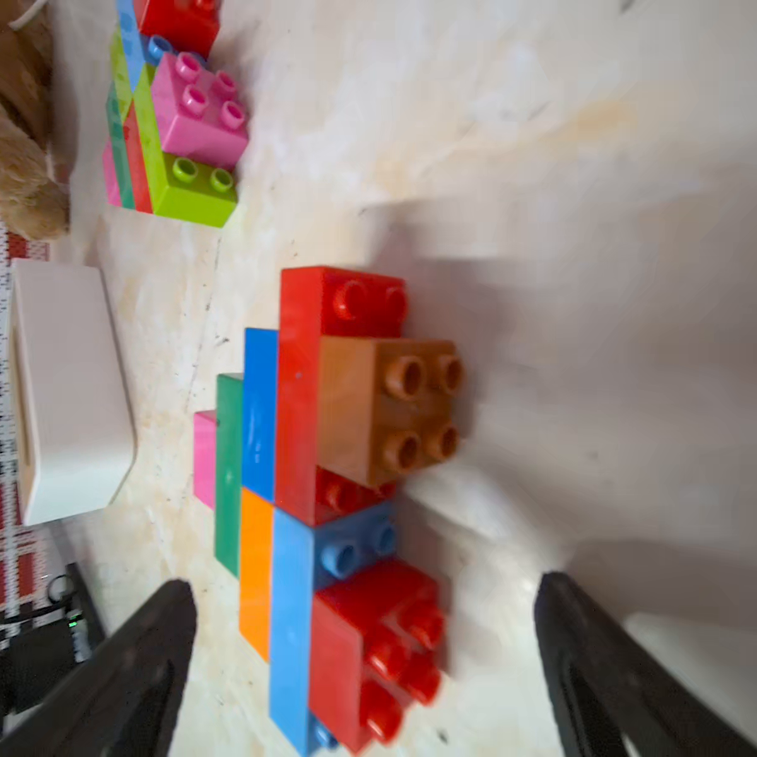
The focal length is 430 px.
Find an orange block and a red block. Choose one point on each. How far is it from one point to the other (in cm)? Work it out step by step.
Orange block: pixel (257, 508), depth ≈ 12.9 cm
Red block: pixel (378, 619), depth ≈ 10.3 cm
Offset in the image plane ≈ 4.0 cm
Depth offset = 12.9 - 10.3 = 2.6 cm
Distance = √(offset in the image plane² + depth offset²) = √(4.0² + 2.6²) = 4.8 cm
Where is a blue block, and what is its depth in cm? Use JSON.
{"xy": [261, 340], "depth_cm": 12.7}
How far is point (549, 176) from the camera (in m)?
0.096
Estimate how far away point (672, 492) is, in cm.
8.2
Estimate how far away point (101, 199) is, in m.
0.374
